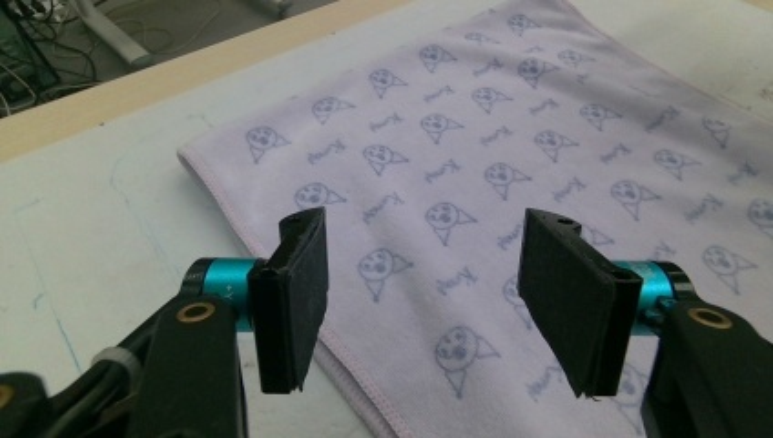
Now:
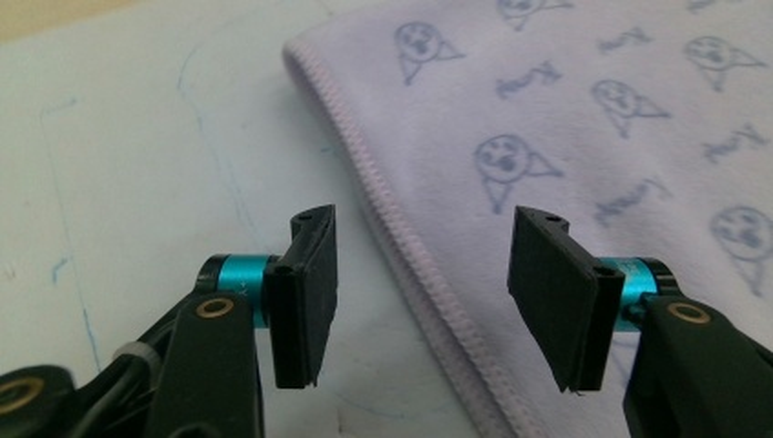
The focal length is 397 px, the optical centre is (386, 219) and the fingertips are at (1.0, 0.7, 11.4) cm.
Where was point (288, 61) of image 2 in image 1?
[181, 158]
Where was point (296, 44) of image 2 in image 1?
[183, 148]
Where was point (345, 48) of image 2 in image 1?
[214, 147]
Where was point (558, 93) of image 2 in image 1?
[343, 157]
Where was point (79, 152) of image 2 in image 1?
[44, 230]
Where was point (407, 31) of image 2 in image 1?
[254, 133]
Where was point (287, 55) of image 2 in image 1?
[179, 155]
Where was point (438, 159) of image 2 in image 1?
[272, 202]
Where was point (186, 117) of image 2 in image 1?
[118, 200]
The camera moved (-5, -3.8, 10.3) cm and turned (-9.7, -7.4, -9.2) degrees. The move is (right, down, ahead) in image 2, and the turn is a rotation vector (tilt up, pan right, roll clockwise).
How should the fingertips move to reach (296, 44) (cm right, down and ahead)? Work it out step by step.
Match in image 1: (183, 148)
Lens distortion: small
Corrected for the turn = (183, 148) rotated by (9.7, 7.4, 9.2) degrees = (254, 54)
Parallax in x = 254 - 296 = -42 px
Pixels from centre = 254 - 386 = -132 px
Depth = (focal length · move right - pixels from centre · move ahead) / parallax = (397 · (-5) - (-132) · 10.3) / (-42) = (-1985 - (-1359.6)) / (-42) = -625.4 / (-42) = 14.9 cm
Right of the camera = (x - centre x) · depth / focal length = (296 - 386) · 14.9 / 397 = -3.4 cm
Down from the camera = (y - centre y) · depth / focal length = (44 - 219) · 14.9 / 397 = -6.6 cm
From the fingertips = (right, down, depth) - fingertips = (-3.4, -6.6, 14.9) - (1.0, 0.7, 11.4) = (-4.4, -7.3, 3.5) cm
Would closing now pinch that exact spot? no
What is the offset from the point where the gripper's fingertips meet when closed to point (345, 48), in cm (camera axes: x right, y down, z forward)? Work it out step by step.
Match in image 1: (214, 147)
Lens distortion: small
Corrected for the turn = (214, 147) rotated by (9.7, 7.4, 9.2) degrees = (284, 57)
Parallax in x = 284 - 345 = -61 px
Pixels from centre = 284 - 386 = -102 px
Depth = (focal length · move right - pixels from centre · move ahead) / parallax = (397 · (-5) - (-102) · 10.3) / (-61) = (-1985 - (-1050.6)) / (-61) = -934.4 / (-61) = 15.3 cm
Right of the camera = (x - centre x) · depth / focal length = (345 - 386) · 15.3 / 397 = -1.6 cm
Down from the camera = (y - centre y) · depth / focal length = (48 - 219) · 15.3 / 397 = -6.6 cm
From the fingertips = (right, down, depth) - fingertips = (-1.6, -6.6, 15.3) - (1.0, 0.7, 11.4) = (-2.6, -7.3, 3.9) cm
Would closing now pinch that exact spot? no
